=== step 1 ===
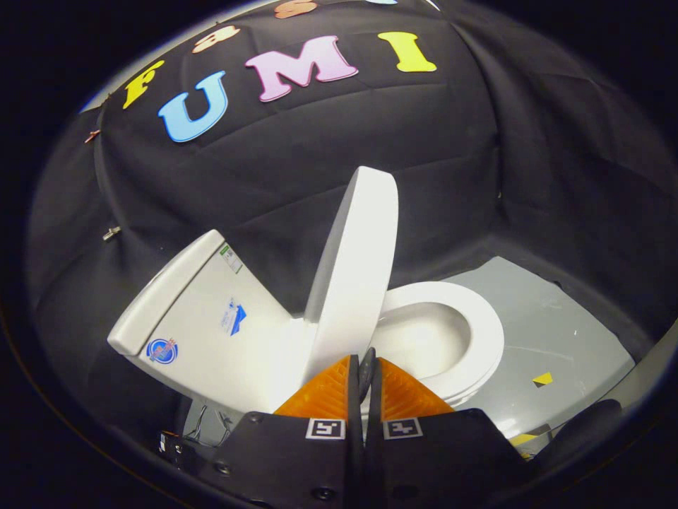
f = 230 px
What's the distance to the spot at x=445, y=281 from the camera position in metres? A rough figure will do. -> 0.96
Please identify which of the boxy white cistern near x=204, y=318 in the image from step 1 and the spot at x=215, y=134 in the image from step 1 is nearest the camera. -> boxy white cistern near x=204, y=318 in the image from step 1
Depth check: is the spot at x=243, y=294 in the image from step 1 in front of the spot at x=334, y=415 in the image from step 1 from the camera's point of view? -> No
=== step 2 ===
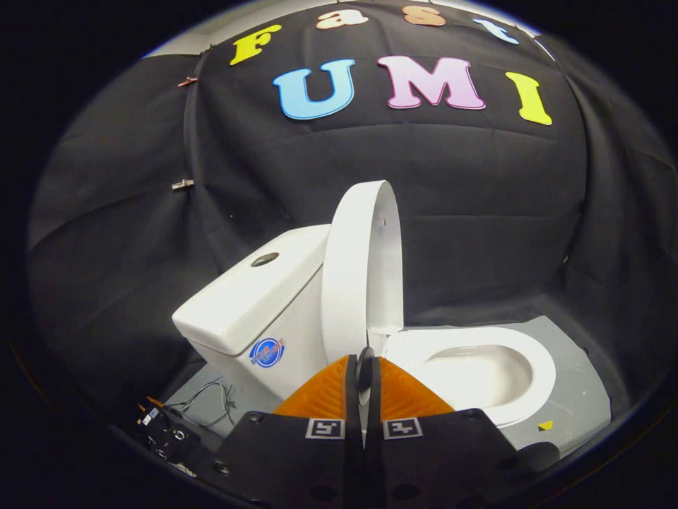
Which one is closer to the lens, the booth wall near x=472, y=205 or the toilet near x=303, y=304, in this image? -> toilet
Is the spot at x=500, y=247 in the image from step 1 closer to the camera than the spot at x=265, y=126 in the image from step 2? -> No
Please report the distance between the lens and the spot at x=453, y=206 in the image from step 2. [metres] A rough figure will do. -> 0.75
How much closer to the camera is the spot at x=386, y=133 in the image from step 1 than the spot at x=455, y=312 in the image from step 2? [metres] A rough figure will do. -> 0.26
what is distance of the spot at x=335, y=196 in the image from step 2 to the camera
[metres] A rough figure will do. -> 0.83
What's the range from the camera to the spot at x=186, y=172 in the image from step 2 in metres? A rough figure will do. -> 0.85
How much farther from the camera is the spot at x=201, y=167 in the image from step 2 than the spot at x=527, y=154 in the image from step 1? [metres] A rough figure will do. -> 0.28
